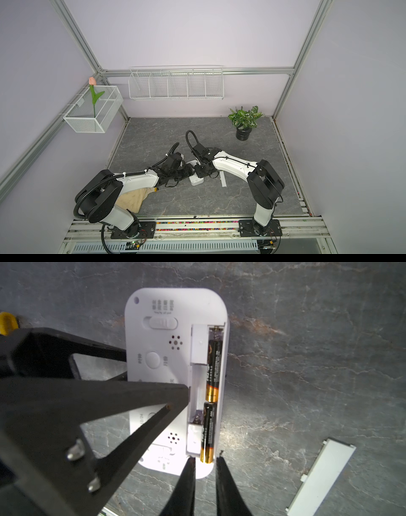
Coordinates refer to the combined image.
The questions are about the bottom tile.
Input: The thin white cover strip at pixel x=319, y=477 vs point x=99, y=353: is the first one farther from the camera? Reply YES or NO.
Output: YES
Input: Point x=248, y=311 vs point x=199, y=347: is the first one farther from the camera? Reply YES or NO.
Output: YES
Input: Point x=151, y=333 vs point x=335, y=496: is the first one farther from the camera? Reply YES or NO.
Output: NO
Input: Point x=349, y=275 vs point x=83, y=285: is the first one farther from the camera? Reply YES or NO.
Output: NO
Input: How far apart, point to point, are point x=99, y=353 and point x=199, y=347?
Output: approx. 88mm
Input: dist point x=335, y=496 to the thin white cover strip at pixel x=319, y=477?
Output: approx. 29mm
